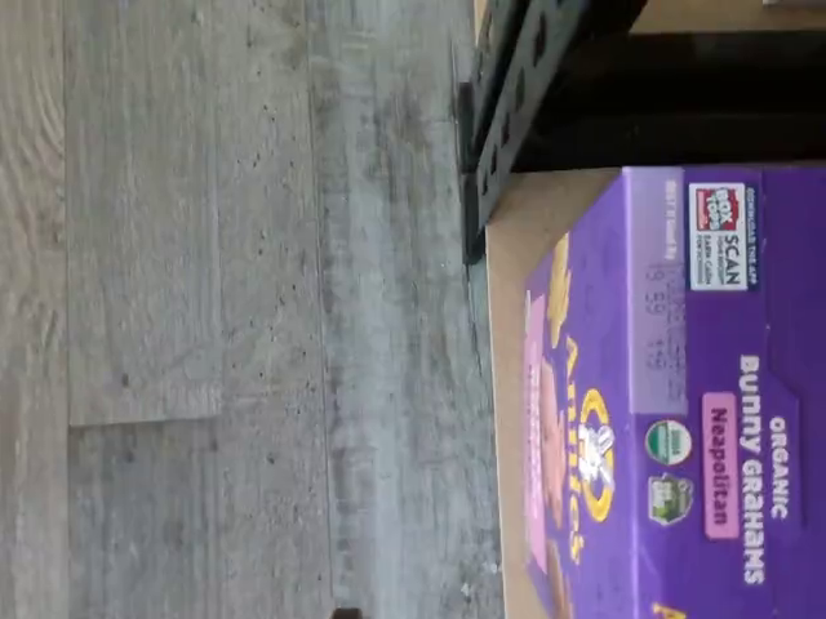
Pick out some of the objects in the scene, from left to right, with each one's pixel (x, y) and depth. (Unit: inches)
black metal shelf: [484, 205], 14.8 in
purple cracker box: [675, 347], 6.9 in

